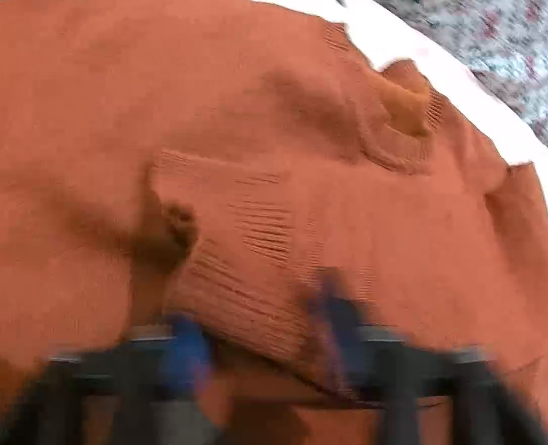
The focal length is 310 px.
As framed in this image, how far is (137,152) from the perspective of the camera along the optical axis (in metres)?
0.118

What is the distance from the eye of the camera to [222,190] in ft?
0.413

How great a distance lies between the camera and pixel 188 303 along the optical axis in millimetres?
102

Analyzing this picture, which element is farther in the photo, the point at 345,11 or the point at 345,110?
the point at 345,11

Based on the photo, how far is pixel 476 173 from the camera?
256 millimetres

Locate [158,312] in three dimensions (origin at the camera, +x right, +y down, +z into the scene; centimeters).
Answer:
(-4.3, 3.5, 10.9)

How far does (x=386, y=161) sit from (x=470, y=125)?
0.504 ft

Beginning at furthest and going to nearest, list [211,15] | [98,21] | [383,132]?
1. [383,132]
2. [211,15]
3. [98,21]

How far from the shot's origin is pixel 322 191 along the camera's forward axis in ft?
0.523

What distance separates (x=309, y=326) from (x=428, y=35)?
0.407m

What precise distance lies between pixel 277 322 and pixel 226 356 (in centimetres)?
2.5

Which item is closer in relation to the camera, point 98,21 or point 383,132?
point 98,21

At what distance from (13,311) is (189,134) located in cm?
10.5

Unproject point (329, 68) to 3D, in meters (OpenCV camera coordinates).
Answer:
(0.034, -0.093, 0.172)

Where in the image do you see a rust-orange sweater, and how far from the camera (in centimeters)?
(72, 106), 10.7 centimeters

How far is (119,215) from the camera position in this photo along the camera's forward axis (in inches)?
4.23

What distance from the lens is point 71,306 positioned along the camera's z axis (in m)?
0.092

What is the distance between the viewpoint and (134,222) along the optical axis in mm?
110
